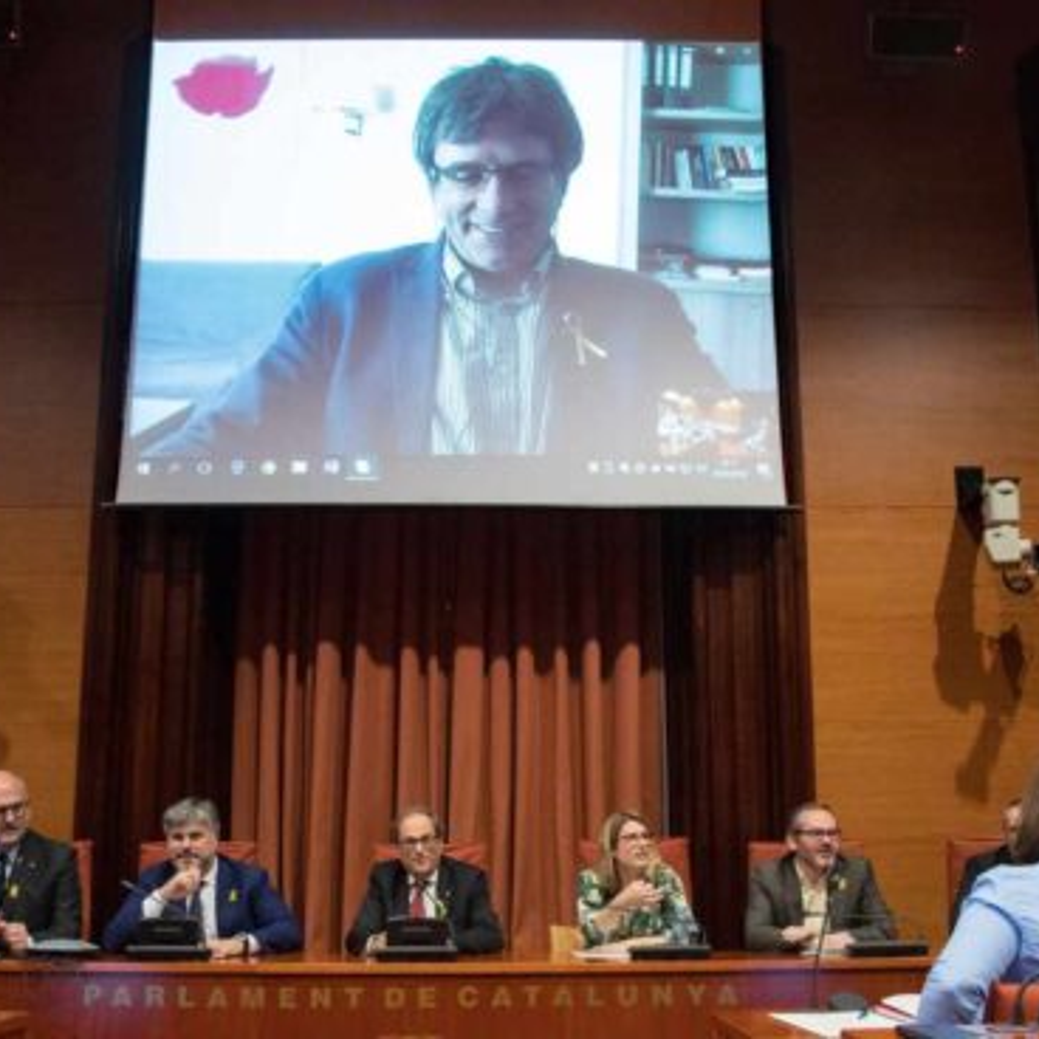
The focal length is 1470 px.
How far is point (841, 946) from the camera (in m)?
3.697
